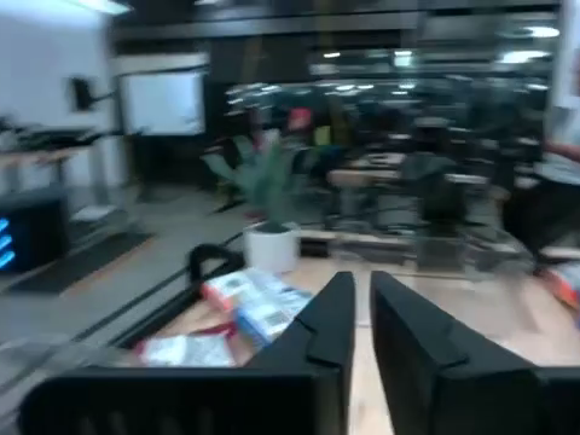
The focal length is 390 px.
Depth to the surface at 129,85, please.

about 480.7cm

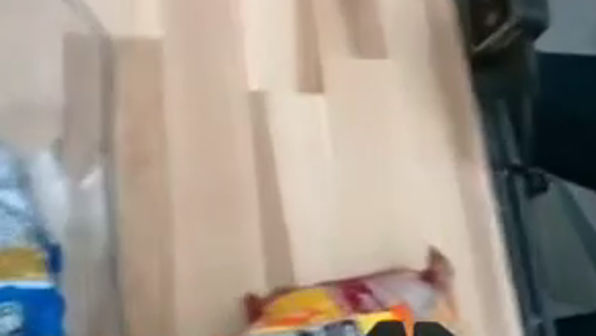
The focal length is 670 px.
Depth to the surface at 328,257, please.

about 34.1cm

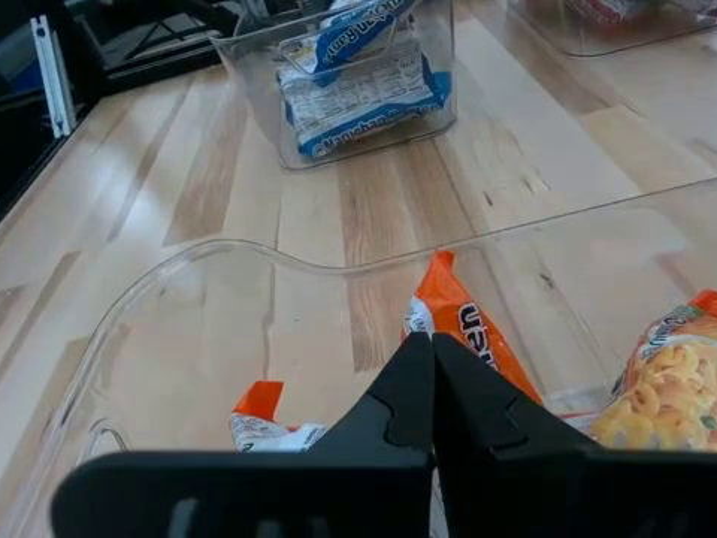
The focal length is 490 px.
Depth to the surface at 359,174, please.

about 36.4cm

